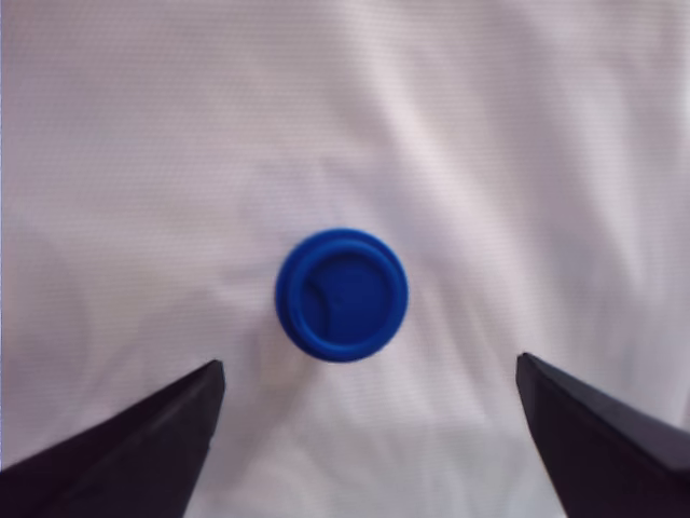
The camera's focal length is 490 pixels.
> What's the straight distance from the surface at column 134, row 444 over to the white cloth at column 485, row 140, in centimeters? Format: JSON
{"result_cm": 14.6}
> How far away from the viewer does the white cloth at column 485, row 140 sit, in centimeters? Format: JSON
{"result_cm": 17.7}
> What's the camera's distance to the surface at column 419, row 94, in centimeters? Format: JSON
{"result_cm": 17.0}
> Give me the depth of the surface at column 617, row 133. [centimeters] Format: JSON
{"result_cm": 18.6}
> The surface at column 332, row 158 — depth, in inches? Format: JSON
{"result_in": 6.6}
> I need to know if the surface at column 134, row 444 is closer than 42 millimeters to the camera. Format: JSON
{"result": false}
